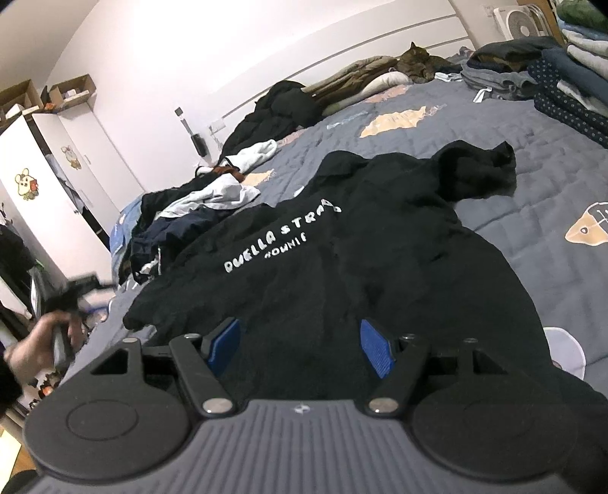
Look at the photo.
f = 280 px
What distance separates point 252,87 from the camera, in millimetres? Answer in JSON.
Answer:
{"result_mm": 1571}
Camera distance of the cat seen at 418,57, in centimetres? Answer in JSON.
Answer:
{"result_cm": 107.3}
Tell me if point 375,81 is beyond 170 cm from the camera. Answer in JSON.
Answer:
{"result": false}
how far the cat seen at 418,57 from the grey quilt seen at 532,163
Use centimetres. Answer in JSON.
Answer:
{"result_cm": 123.7}
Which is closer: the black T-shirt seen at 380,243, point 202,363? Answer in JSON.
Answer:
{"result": "point 202,363"}
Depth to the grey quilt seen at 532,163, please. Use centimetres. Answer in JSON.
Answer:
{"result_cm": 25.7}
